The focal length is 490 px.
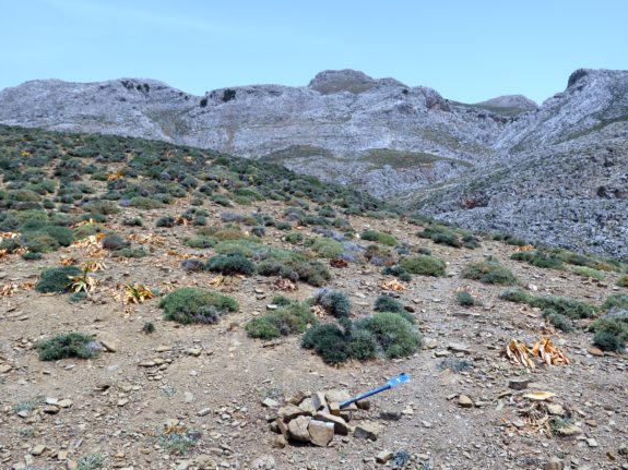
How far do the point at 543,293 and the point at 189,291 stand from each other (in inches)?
403

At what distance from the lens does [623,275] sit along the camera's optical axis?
18.7m

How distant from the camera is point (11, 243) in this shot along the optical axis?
13874 mm

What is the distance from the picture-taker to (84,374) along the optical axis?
827 cm

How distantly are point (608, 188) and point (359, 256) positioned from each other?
3068 cm

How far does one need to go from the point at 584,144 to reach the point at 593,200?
1338 cm

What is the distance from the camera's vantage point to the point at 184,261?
13.7 metres

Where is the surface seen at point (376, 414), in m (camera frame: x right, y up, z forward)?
(0.97, -2.81, 7.66)

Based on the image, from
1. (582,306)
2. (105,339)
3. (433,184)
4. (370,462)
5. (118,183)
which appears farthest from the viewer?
(433,184)

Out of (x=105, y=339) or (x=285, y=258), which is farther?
(x=285, y=258)

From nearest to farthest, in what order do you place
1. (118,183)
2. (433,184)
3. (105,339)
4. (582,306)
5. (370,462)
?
1. (370,462)
2. (105,339)
3. (582,306)
4. (118,183)
5. (433,184)

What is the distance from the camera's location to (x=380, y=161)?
75296 millimetres

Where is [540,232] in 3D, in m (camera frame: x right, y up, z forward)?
(15.43, 0.15, 33.72)

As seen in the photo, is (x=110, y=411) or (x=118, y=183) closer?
(x=110, y=411)

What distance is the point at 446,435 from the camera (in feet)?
23.6

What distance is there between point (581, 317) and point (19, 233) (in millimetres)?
16340

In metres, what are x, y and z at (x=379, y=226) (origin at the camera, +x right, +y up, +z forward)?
(3.22, 0.43, 24.19)

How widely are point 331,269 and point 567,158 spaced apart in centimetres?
3812

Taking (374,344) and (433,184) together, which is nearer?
(374,344)

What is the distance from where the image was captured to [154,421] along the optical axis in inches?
284

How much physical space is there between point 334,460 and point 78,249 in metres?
11.0

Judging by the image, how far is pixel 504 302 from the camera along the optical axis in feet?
43.2

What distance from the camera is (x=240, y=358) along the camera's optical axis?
29.8 feet
